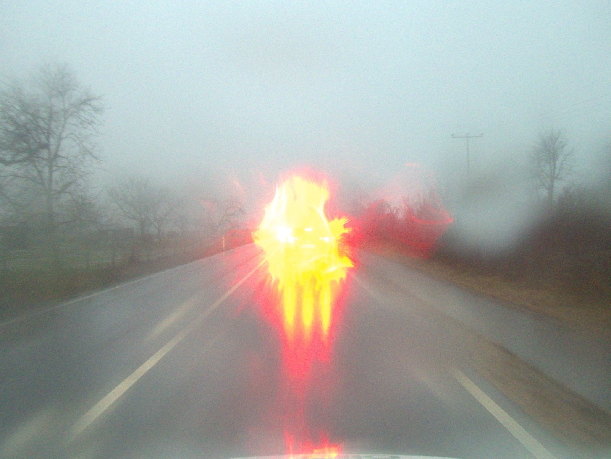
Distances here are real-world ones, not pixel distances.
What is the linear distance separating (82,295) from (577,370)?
1267 centimetres

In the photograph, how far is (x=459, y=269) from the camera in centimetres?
2353

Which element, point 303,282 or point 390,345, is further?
point 303,282

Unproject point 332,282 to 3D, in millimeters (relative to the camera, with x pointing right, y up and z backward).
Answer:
(939, -1802, -21881)

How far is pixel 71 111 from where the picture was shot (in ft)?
121

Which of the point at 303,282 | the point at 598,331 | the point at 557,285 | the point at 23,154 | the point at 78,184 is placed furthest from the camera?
the point at 78,184

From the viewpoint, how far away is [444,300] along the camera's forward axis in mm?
14316

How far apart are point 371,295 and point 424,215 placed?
76.6 ft

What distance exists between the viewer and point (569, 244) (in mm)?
15747

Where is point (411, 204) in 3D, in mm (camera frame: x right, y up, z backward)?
(6802, 1510, -39370)

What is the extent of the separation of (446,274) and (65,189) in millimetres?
24653

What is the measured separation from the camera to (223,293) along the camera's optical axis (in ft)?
44.9

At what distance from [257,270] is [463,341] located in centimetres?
1401

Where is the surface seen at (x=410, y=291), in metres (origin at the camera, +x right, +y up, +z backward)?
(2.82, -1.59, -16.53)

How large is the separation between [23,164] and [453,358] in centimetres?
2330

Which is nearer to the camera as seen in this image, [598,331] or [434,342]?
[434,342]

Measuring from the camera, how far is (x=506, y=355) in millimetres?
8323

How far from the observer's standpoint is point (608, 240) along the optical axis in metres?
13.1

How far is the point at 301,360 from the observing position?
7.22m

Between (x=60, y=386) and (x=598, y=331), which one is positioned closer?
(x=60, y=386)

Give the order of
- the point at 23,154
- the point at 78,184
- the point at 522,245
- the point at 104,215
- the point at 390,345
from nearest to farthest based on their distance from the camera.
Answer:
the point at 390,345 → the point at 522,245 → the point at 23,154 → the point at 78,184 → the point at 104,215

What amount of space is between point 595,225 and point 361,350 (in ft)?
33.2

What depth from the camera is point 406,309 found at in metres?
12.5
